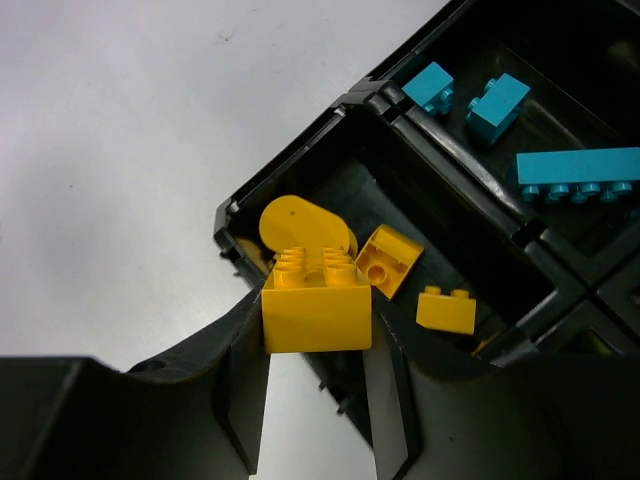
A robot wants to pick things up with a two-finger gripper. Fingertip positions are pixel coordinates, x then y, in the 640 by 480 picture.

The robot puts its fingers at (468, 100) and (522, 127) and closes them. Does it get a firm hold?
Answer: Yes

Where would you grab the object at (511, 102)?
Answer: [[466, 102], [516, 135]]

